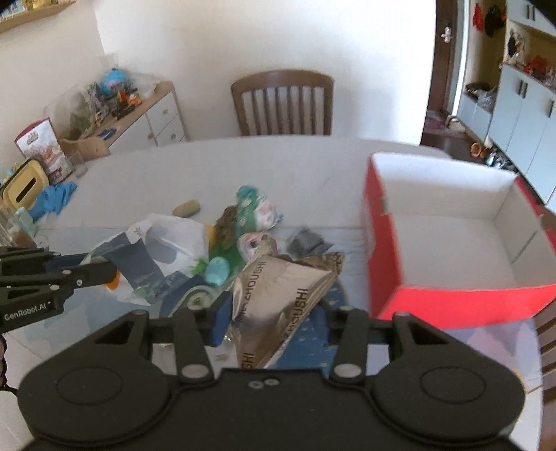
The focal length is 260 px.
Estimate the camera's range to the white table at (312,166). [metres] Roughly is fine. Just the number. 0.47
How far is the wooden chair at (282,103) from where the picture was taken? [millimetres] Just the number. 1042
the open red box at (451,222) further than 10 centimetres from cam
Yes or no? Yes
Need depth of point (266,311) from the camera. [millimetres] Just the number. 118
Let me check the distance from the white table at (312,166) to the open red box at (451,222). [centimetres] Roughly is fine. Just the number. 27
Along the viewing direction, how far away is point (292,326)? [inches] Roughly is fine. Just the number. 4
